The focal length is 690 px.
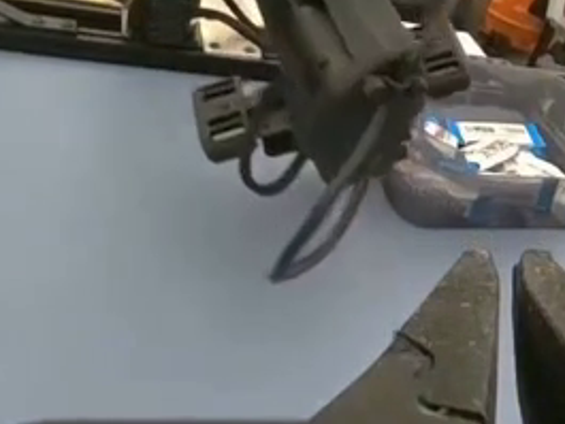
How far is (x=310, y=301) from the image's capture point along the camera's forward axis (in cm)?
43.7

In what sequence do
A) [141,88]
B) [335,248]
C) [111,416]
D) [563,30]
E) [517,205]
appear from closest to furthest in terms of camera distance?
1. [111,416]
2. [335,248]
3. [517,205]
4. [141,88]
5. [563,30]

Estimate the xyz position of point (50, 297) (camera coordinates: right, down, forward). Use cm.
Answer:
(-11.9, 4.4, 40.5)

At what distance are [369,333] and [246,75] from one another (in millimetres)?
291

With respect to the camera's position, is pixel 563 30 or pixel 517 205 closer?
pixel 517 205

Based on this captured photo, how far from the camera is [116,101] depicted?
0.558 m

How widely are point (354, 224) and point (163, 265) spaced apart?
13.8 centimetres

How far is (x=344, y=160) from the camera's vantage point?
0.345 metres

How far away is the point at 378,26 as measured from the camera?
0.305m

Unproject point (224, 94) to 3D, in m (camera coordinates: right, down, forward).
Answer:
(-0.035, -0.076, 0.461)

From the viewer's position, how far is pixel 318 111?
318mm

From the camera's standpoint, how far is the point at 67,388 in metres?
0.365

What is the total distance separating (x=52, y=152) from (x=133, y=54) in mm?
135

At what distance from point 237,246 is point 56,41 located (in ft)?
0.801

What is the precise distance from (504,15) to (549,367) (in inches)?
108.64

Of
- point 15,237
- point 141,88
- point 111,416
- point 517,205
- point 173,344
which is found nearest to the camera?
point 111,416

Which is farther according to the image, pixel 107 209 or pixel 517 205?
pixel 517 205

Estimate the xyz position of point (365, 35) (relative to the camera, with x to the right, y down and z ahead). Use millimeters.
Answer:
(37, -79, 304)

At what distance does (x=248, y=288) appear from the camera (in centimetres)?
43.5

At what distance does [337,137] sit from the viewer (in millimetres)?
330

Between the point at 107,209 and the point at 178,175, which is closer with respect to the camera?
the point at 107,209

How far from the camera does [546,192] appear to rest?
0.523m

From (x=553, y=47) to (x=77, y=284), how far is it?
2.859 metres
